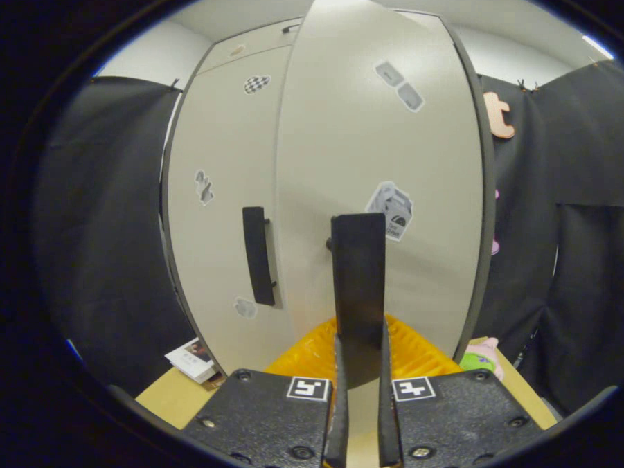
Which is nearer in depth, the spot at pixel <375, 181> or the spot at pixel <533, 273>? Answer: spot at pixel <375, 181>
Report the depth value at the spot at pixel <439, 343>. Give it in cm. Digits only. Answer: 25.9
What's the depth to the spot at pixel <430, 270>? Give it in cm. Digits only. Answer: 24.5
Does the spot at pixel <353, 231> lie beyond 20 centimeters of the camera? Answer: No.
